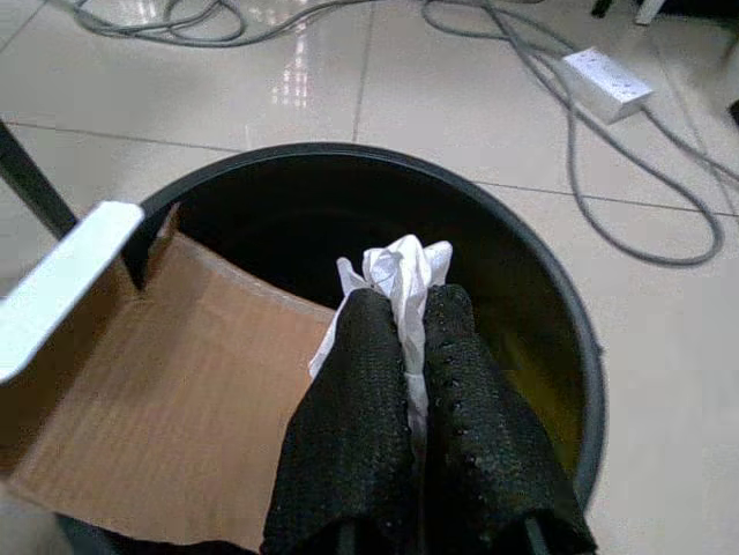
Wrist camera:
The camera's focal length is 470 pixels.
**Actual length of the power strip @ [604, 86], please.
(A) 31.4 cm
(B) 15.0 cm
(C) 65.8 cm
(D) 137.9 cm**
(B)

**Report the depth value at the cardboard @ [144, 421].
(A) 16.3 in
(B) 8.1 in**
(B)

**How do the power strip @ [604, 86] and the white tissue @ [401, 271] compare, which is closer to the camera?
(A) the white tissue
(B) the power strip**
(A)

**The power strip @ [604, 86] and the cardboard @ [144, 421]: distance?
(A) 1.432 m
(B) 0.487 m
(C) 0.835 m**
(C)

